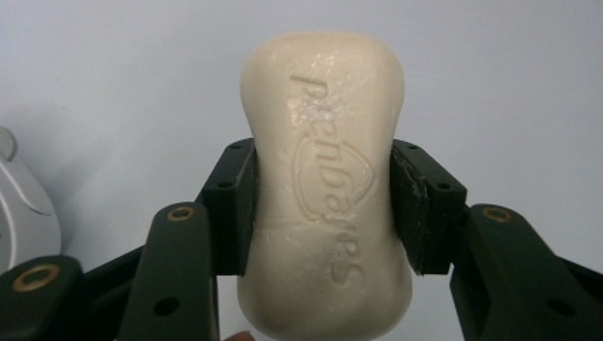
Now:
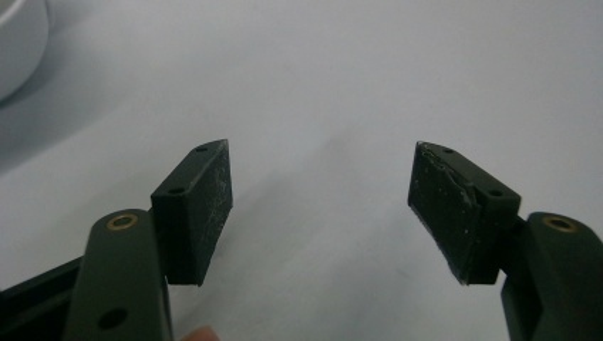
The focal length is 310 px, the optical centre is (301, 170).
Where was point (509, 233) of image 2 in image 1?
on the gripper
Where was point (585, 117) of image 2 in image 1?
[531, 173]
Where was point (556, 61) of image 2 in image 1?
[509, 117]
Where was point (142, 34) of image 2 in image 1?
[144, 173]
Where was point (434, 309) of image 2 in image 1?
out of view
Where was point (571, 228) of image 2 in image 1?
on the gripper
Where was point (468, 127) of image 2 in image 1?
hidden
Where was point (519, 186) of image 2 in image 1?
hidden
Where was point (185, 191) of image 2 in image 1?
on the gripper
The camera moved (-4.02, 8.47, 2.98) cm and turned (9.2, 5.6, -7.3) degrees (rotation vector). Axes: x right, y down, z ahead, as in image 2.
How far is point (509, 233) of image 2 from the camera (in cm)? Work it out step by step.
Match in image 1: it moves with the camera, so can't triangulate
Depth by eye ≈ 7.3 cm
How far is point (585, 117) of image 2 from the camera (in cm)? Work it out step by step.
Match in image 1: (531, 173)
Lens distortion: small
With the camera's turn undone = (531, 173) rotated by (-9.2, -5.6, 7.3) degrees = (486, 248)
Shift in y = 248 − 117 = 131 px
Pixels from centre = 248 − 170 = 78 px
Depth = (focal length × move down − pixels from centre × move ahead) / shift = (310 × 8.47 − 78 × 2.98) / 131 = (2625.7 − 232.44) / 131 = 2393.26 / 131 = 18.3 cm
